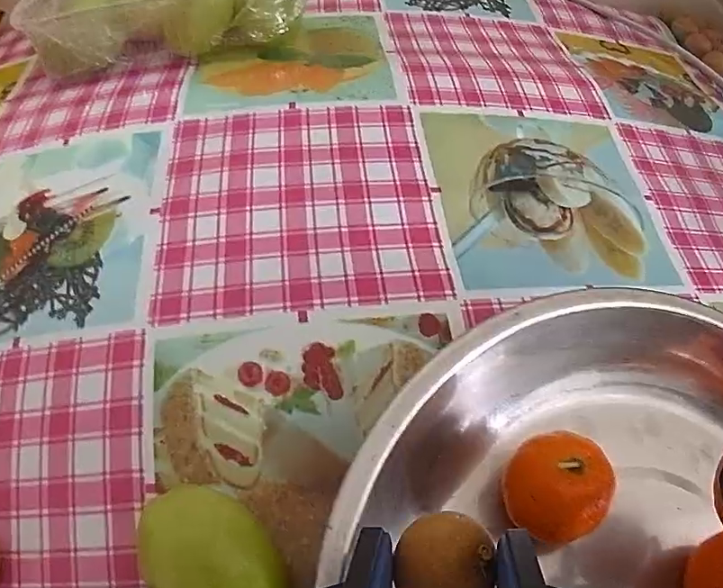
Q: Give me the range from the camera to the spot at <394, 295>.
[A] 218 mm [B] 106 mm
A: A
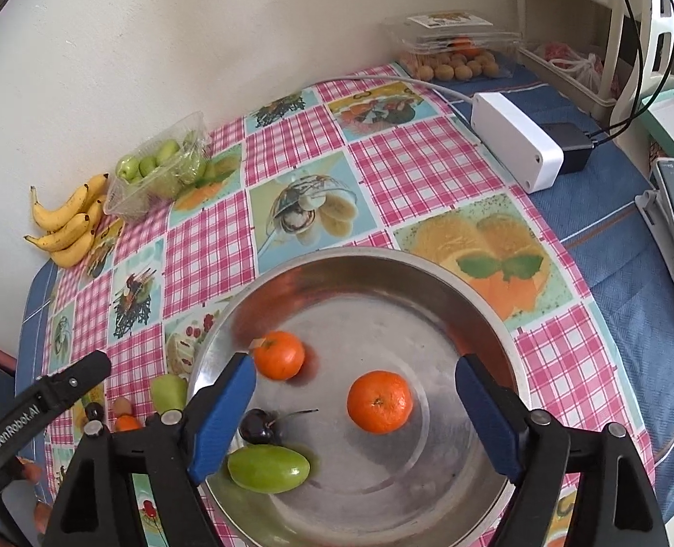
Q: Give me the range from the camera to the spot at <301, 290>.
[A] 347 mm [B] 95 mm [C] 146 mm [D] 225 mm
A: D
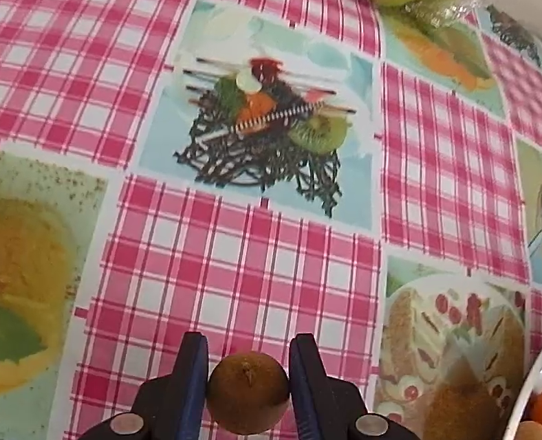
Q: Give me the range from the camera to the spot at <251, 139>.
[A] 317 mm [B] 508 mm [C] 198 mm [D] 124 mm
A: C
